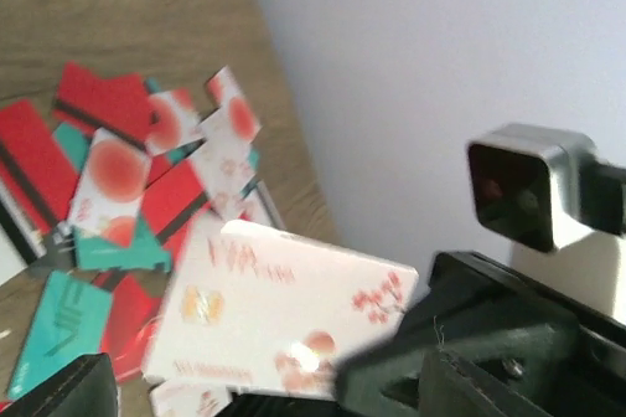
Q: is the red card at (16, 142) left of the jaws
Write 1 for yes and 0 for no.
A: 1
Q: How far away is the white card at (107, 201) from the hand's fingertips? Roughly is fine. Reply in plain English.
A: Straight-line range from the fingertips to the white card at (107, 201): 314 mm.
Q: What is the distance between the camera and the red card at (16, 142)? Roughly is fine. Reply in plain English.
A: In this image, the depth of the red card at (16, 142) is roughly 335 mm.
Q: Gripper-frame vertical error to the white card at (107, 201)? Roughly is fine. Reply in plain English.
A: The gripper's vertical error to the white card at (107, 201), expressed in its own frame, is 88 mm down.
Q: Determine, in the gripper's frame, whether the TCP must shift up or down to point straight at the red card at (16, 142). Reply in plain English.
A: In the gripper's frame, the vertical direction toward the red card at (16, 142) is down.
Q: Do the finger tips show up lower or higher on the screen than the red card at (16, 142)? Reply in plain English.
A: In the image, the finger tips appear lower than the red card at (16, 142).
